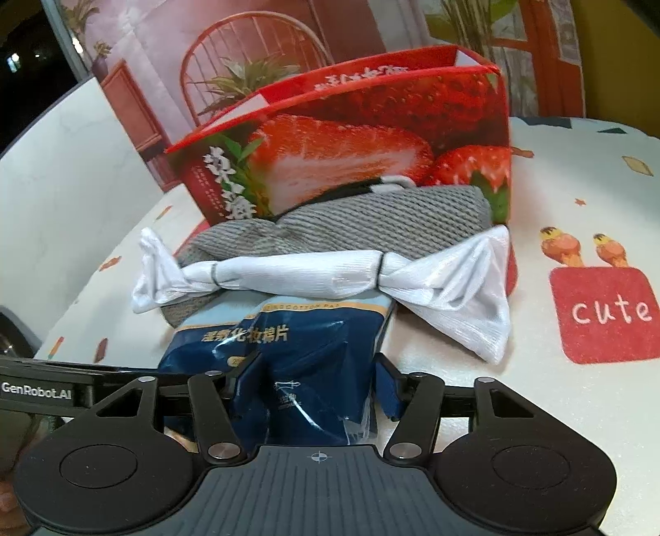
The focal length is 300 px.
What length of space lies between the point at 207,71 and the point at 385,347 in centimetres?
76.2

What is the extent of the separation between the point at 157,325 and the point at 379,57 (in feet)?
1.396

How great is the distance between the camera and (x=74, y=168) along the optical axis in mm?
873

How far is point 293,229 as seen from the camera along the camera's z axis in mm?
216

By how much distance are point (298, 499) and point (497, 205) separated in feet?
0.795

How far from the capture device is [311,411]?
123 mm

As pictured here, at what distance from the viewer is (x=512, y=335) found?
0.513ft

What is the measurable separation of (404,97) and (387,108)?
0.048 feet

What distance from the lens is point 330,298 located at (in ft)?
0.604

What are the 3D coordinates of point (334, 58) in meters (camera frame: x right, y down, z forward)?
(0.041, -0.467, 0.502)

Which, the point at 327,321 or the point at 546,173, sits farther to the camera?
the point at 546,173

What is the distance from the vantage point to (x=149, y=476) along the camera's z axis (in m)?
0.044

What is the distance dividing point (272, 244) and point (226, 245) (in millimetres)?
37

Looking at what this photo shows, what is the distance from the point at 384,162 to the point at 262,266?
0.393 feet

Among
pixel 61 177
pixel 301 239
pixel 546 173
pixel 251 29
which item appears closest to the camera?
pixel 301 239

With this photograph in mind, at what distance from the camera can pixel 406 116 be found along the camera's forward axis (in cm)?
18.2

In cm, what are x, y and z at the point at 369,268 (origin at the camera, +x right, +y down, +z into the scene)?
(3.2, -1.1, 17.6)

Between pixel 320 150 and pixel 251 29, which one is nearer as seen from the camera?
pixel 320 150

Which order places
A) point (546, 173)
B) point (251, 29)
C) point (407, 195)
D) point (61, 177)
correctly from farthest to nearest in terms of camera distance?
point (61, 177) > point (251, 29) > point (546, 173) > point (407, 195)

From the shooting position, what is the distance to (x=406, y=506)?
0.134ft

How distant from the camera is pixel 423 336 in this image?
18.1 centimetres

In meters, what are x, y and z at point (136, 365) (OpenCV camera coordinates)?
(-0.173, 0.076, 0.258)
